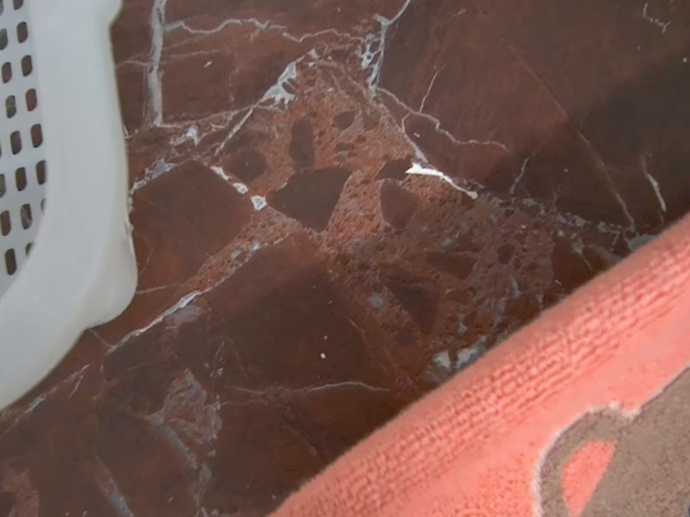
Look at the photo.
Say the depth of the white perforated basket at 94,193. [cm] 7.3 cm
Work out how far the spot at pixel 403,83 is from the camera's viewpoint. [cm] 19.8 cm
Compared with the spot at pixel 48,29, is the spot at pixel 241,352 farther from the camera? yes
Distance of the spot at pixel 384,15 from camera < 10 cm? no
Estimate how far from the lens the spot at pixel 661,113 is. [cm] 19.6 cm
How much is the distance from the spot at pixel 661,113 to the spot at pixel 146,431 (cm)? 21.8 cm
If you measured straight from the white perforated basket at 94,193 to the spot at pixel 574,59 with a ruler, what would you get (cm)? 18.8 cm
